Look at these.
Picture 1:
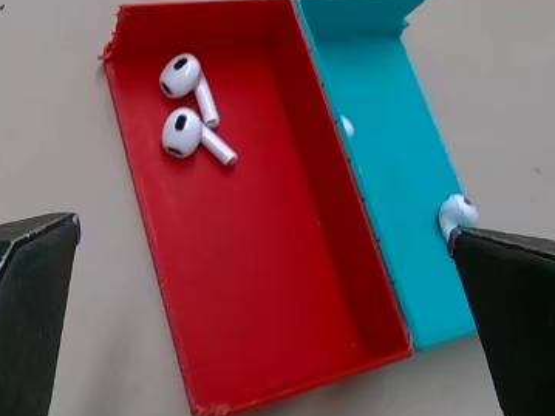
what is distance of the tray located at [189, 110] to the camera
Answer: Roughly 233 millimeters.
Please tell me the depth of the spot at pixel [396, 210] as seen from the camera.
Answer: I'd estimate 269 millimeters.
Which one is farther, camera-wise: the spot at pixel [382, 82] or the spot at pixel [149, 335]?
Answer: The spot at pixel [382, 82] sits farther back.
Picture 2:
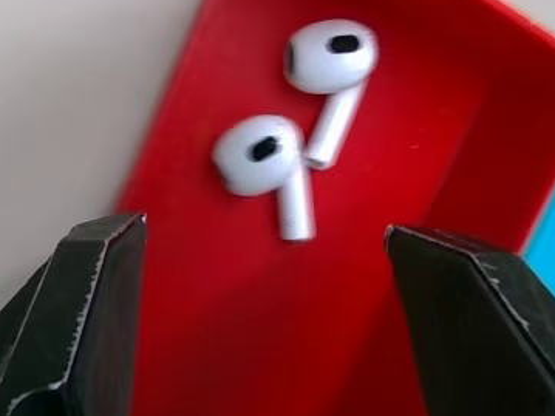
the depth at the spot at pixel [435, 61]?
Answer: It's about 141 millimeters away.
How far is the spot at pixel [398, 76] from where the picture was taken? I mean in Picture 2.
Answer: Looks like 141 millimeters.
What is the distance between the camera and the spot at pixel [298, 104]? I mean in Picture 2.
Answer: Close to 134 millimeters.
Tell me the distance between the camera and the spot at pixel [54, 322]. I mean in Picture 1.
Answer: Roughly 88 millimeters from the viewpoint.
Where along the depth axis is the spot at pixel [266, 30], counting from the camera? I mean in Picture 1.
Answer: The spot at pixel [266, 30] sits about 257 millimeters away.
